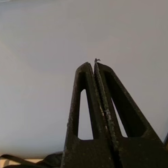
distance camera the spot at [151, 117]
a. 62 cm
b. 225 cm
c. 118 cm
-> a.
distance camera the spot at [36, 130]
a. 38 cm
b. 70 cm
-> b.
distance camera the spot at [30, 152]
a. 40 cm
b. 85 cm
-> b.
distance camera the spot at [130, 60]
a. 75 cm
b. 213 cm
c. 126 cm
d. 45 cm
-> d.
